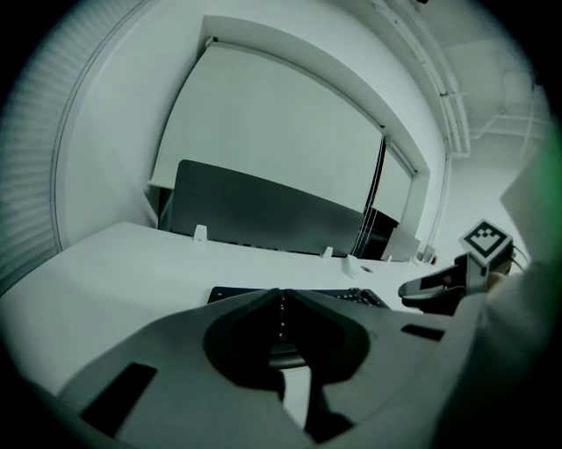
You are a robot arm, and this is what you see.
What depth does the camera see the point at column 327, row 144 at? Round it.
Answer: 64 centimetres.
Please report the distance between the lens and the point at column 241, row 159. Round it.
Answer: 54 centimetres.
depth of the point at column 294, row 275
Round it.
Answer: 39 centimetres.
